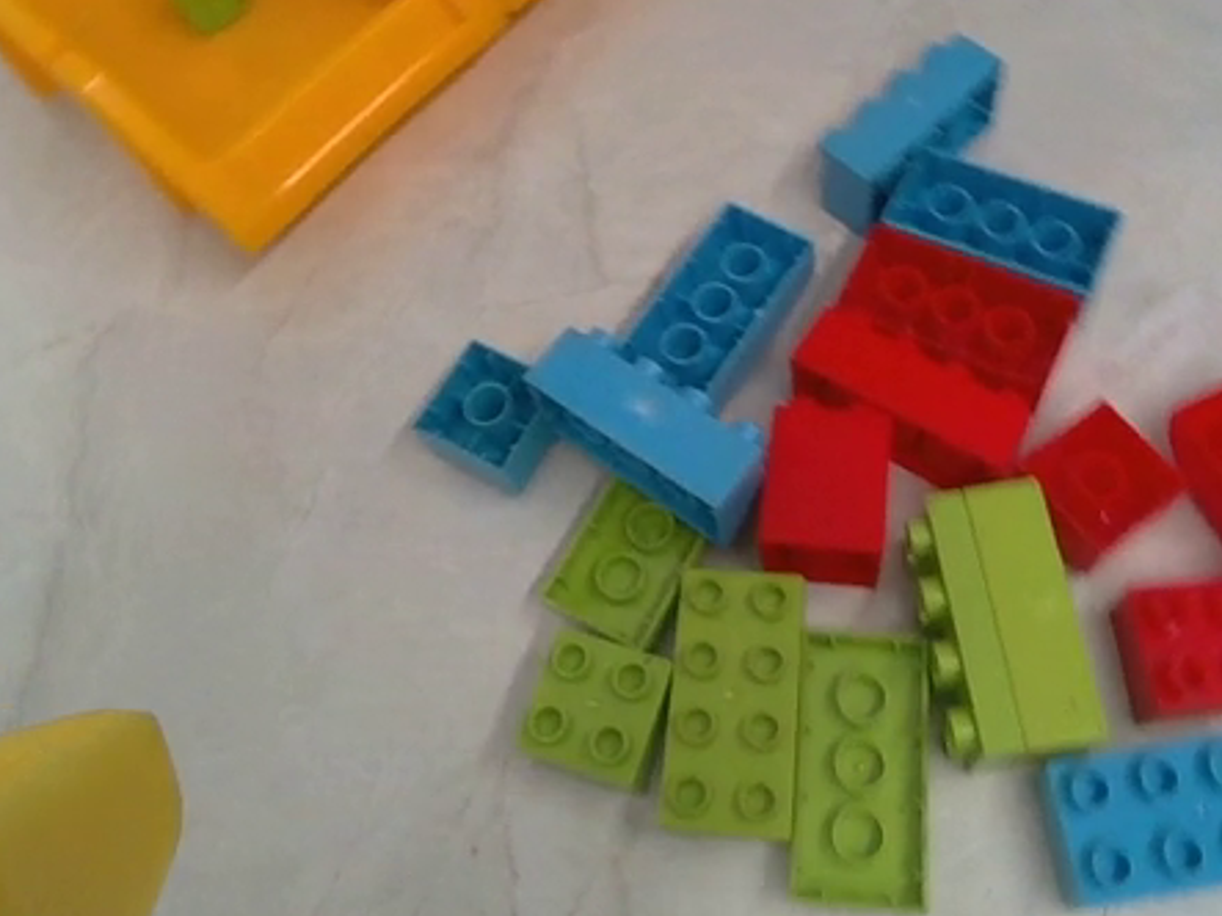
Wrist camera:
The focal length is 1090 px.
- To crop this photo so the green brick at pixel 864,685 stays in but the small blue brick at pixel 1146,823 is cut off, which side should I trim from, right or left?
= right
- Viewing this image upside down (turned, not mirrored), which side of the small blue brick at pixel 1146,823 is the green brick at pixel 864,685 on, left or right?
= right
